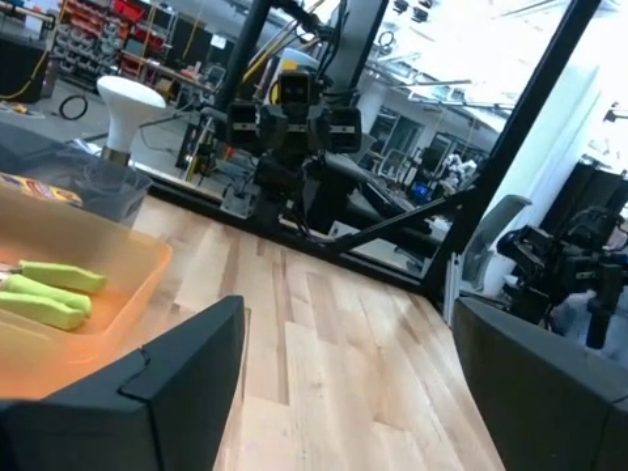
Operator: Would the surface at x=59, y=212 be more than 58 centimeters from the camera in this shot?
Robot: no
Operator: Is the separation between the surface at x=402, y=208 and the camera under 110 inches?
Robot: yes
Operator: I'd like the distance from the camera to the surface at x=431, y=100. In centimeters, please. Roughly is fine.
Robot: 418 centimeters
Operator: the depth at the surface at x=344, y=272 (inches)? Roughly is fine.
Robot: 31 inches
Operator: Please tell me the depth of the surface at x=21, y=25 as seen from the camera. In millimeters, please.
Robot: 3822 millimeters
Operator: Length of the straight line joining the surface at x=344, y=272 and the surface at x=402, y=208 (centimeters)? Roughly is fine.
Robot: 42 centimeters
